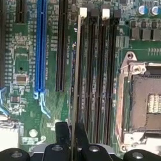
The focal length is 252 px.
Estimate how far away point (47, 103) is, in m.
0.25
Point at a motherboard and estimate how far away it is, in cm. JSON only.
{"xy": [20, 57], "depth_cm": 25.0}
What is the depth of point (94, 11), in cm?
22.9
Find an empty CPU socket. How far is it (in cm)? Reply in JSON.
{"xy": [154, 105], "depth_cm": 24.8}
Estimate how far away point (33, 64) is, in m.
0.25
